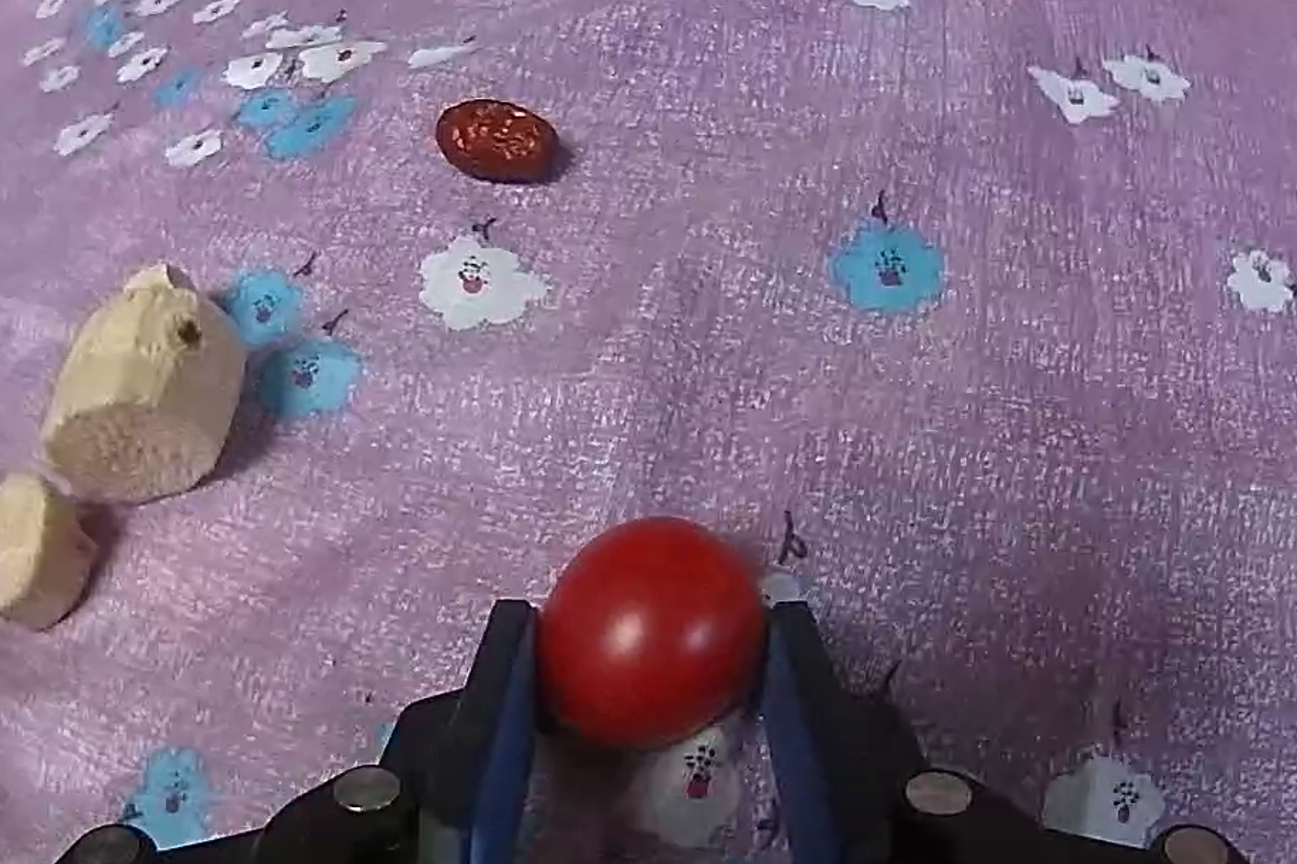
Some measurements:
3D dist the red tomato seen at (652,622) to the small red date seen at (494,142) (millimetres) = 120
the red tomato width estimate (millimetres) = 29
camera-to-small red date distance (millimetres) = 184
